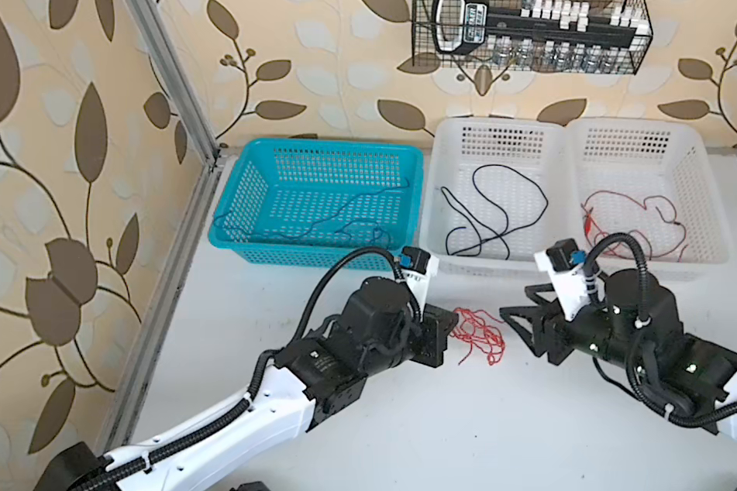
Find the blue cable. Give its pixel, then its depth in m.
(348, 222), 1.098 m
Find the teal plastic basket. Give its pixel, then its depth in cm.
(316, 204), 113.7 cm
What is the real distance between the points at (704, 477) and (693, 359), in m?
0.333
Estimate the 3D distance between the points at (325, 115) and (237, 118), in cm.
19.0
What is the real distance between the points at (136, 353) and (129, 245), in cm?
18.9
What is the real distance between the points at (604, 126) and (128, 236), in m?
0.896
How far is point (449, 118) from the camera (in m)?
1.174
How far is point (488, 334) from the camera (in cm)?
85.3
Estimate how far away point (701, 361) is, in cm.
59.3
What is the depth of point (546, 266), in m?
0.681
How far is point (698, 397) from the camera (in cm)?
56.3
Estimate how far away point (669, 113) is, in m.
1.184
